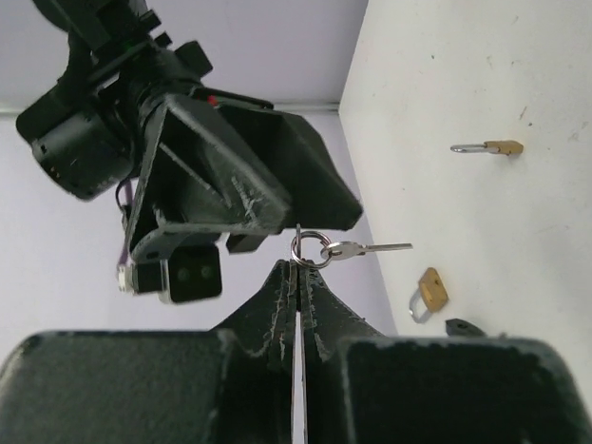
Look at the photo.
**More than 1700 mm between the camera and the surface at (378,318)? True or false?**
False.

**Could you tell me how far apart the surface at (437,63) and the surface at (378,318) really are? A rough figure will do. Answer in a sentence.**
That's roughly 490 mm.

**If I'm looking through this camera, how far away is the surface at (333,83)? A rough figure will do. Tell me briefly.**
Maybe 987 mm.

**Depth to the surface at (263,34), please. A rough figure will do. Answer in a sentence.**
Its depth is about 846 mm.

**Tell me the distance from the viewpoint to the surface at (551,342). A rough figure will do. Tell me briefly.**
Roughly 365 mm.

